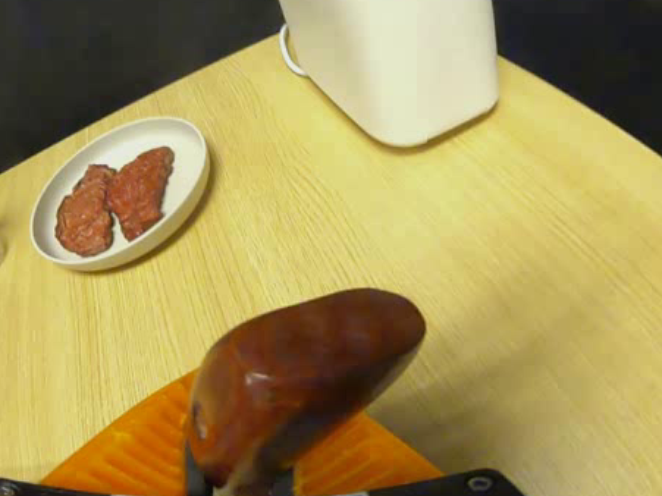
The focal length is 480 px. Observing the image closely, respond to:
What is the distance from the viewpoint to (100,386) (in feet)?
0.947

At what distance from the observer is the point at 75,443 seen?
0.855 feet

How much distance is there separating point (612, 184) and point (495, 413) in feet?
0.622

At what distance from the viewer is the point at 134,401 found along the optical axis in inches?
10.90

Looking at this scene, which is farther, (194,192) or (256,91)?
(256,91)

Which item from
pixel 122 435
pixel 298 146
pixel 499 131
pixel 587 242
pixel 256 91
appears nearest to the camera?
pixel 122 435

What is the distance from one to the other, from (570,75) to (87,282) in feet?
2.272

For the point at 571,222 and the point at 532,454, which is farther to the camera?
the point at 571,222

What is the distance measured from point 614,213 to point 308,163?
0.242m

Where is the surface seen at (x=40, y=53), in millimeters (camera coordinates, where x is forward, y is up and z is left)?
(456, 266, 356)

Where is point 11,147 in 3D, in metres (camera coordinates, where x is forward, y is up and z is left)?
(0.533, 0.145, 0.442)

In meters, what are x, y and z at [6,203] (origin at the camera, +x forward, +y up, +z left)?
(0.466, 0.047, 0.384)

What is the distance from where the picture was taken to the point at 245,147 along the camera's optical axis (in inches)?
16.32

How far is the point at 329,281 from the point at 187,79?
0.389 meters

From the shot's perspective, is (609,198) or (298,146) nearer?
(609,198)

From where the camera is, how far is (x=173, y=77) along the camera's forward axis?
1.851ft

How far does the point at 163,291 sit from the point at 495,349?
0.757 feet

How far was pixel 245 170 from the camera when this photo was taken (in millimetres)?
395

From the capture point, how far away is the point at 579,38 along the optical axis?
540mm

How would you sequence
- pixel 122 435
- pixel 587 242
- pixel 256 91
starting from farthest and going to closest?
1. pixel 256 91
2. pixel 587 242
3. pixel 122 435

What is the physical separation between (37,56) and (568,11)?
719mm

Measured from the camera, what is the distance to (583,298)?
0.250 m

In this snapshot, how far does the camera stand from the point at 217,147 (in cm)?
42.6
